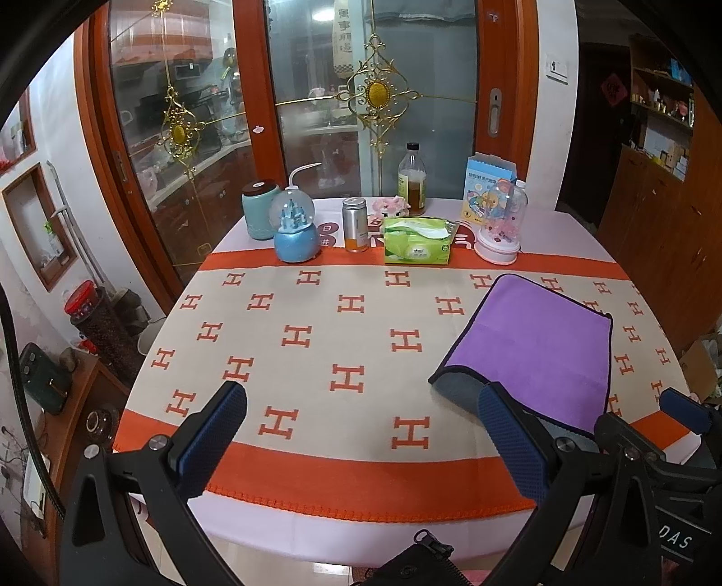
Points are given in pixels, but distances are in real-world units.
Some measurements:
The distance of pixel (470, 259) from pixel (418, 379) is about 32 centimetres.
The distance of pixel (410, 209) from pixel (473, 271) is about 27 centimetres.
The distance of pixel (275, 296) from pixel (295, 200) is about 20 centimetres.
Pixel (470, 259) sits 57 centimetres from the camera.
Seen from the camera, pixel (295, 200) lies at a depth of 53 centimetres.
Measured from the camera, pixel (473, 271) is 54 centimetres away.
